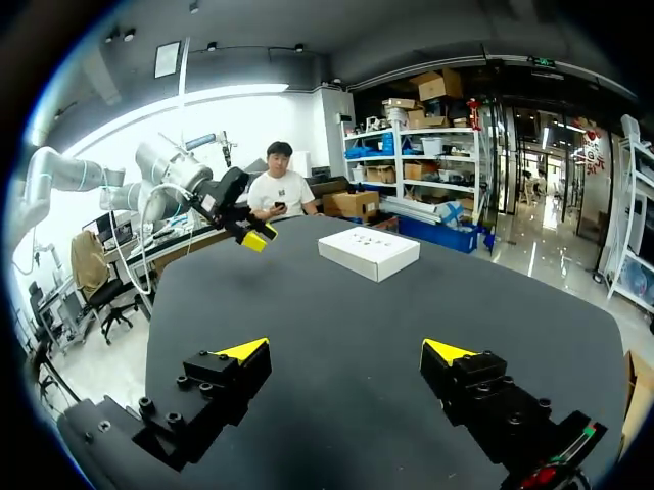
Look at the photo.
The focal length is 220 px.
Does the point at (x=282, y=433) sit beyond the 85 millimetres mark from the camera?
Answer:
yes
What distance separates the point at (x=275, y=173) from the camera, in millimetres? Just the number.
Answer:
1578
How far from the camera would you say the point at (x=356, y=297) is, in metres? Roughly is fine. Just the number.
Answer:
0.38
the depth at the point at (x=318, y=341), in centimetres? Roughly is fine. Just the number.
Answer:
29
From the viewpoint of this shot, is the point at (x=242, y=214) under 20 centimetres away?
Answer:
no
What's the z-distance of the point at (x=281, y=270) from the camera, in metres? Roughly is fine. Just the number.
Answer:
0.50
